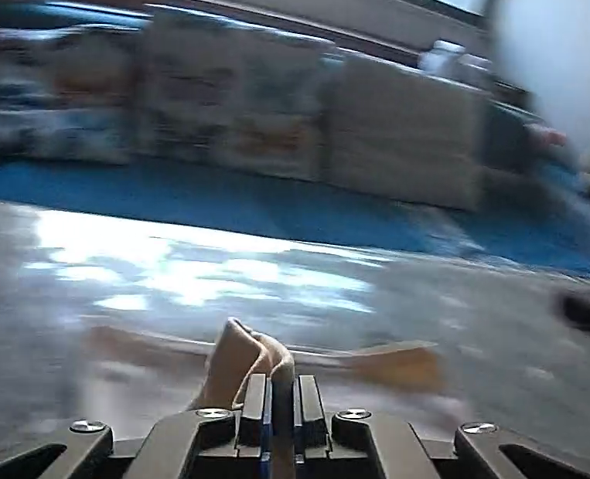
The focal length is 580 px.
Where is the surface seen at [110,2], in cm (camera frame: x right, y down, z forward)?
(-65.7, -85.5, 187.1)

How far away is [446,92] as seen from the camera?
6.406 feet

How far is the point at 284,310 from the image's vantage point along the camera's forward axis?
50.1 cm

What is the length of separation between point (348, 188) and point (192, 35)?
70.9cm

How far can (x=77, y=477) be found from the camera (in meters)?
0.08

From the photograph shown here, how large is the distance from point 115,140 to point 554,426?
1.42 metres

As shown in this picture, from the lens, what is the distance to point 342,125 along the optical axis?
1895mm

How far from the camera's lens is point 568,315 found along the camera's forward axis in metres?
0.66

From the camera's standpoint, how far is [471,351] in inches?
20.60

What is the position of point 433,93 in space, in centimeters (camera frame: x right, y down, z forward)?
(48.7, -51.5, 193.9)

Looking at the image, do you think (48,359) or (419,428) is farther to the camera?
(419,428)

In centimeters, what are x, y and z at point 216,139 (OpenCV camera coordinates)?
(-24.0, -30.5, 172.8)

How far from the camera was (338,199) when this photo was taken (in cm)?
178.3

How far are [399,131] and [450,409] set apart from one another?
1.60m

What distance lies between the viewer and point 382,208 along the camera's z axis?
181.0 centimetres

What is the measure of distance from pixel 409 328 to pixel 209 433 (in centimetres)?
44.4

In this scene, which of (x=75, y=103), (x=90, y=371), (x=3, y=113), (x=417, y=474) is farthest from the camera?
(x=75, y=103)

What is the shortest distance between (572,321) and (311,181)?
50.43 inches

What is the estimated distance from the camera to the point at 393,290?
59.1cm

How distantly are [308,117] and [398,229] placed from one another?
1.549 feet

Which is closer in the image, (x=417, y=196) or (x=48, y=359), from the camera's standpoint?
(x=48, y=359)

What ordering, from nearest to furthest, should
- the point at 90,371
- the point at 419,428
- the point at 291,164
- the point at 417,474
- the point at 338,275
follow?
1. the point at 417,474
2. the point at 90,371
3. the point at 419,428
4. the point at 338,275
5. the point at 291,164
